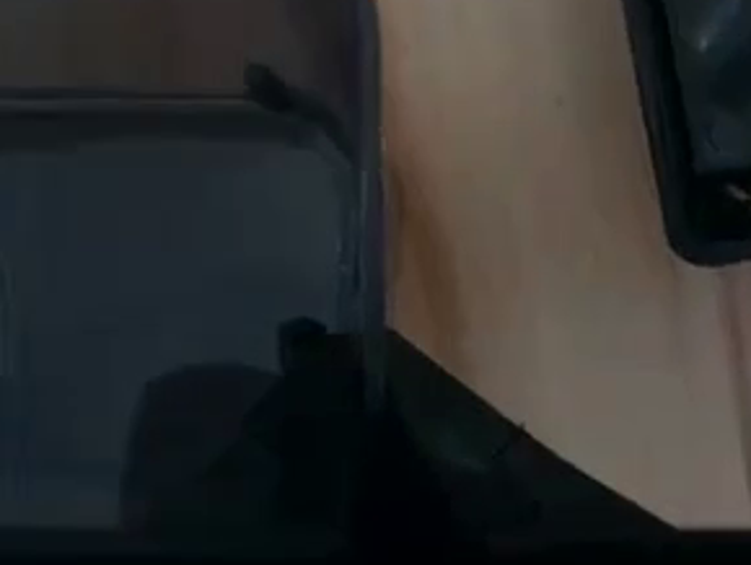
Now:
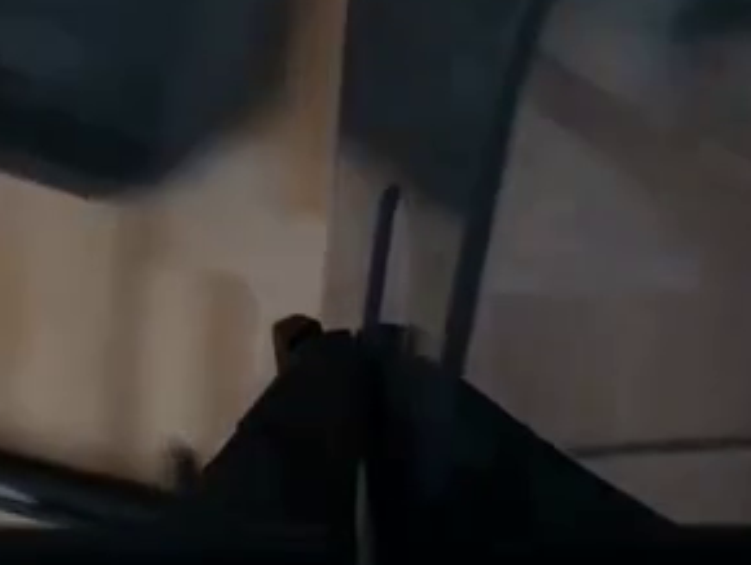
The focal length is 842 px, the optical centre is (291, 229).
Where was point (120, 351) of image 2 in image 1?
out of view
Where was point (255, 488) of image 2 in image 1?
on the gripper
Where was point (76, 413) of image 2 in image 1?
out of view
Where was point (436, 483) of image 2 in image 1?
on the gripper
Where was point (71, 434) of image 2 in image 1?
out of view
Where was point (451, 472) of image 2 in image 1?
on the gripper
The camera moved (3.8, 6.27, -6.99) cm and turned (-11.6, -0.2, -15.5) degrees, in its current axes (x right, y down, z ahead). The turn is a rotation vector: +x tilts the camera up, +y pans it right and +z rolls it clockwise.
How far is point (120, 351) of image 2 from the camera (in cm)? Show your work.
Match in image 1: out of view, so can't triangulate
Depth by eye: about 34.4 cm
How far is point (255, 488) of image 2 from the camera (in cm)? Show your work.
Match in image 1: it moves with the camera, so can't triangulate
Depth by eye: about 6.4 cm
